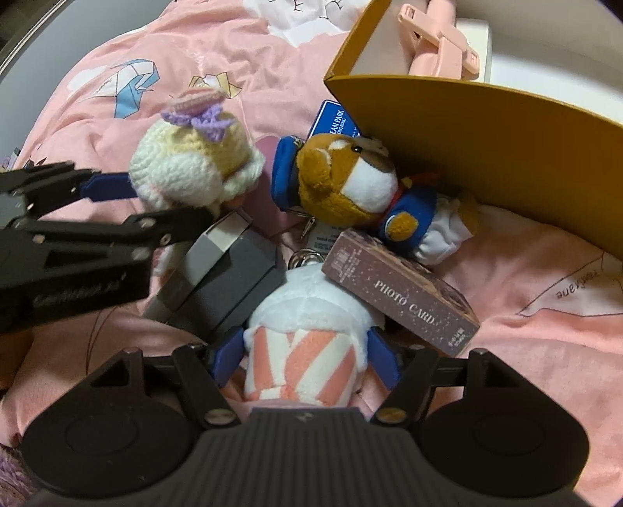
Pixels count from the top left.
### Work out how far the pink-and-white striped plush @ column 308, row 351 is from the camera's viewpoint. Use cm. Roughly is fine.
around 12 cm

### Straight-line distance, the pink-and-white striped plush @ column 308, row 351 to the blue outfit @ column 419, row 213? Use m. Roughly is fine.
around 0.10 m

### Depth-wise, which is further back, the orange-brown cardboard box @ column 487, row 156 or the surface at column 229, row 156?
the surface at column 229, row 156

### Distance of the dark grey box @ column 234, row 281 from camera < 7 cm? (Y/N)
N

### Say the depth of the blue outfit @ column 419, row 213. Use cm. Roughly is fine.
around 15 cm

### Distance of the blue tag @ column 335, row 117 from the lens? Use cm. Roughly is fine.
around 22 cm

